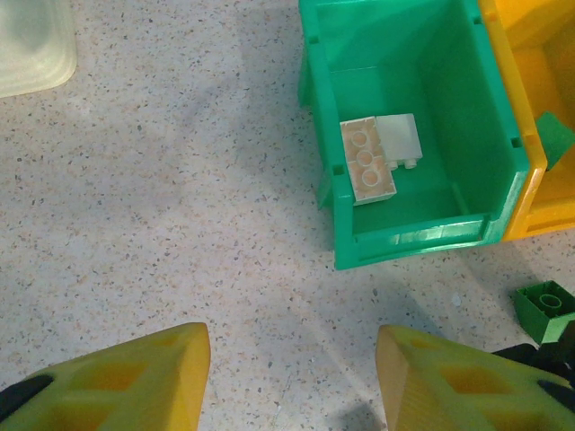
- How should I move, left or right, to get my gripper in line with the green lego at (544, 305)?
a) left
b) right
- b
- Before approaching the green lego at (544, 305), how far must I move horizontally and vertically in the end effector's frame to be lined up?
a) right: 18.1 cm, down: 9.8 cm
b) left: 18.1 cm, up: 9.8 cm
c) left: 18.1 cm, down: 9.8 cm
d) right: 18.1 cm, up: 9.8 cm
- a
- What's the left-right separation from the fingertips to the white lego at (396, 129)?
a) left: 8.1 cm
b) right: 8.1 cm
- b
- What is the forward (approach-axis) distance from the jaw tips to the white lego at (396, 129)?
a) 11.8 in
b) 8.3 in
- b
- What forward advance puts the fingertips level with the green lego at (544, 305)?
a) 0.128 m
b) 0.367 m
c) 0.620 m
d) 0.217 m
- a
